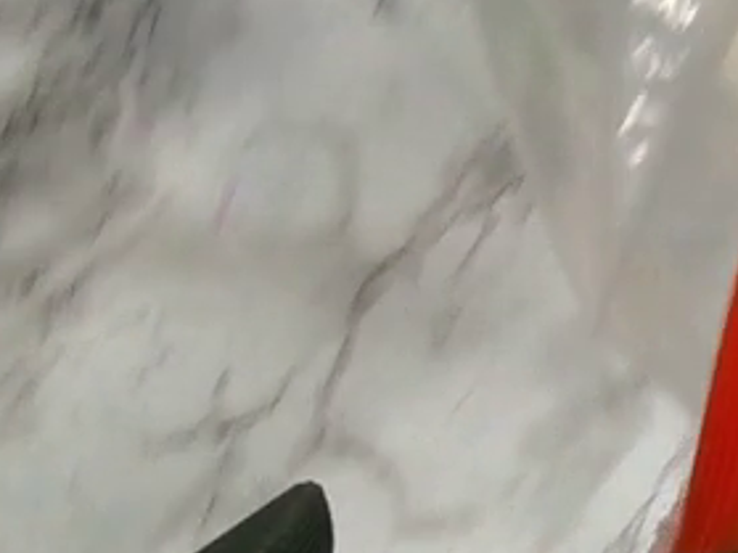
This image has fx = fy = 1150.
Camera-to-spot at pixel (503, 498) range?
11.2 in

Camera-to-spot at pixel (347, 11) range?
8.8 in

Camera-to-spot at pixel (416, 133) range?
9.4 in

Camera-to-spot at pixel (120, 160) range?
8.2 in

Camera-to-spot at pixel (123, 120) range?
8.1 in

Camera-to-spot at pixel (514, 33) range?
9.4 in

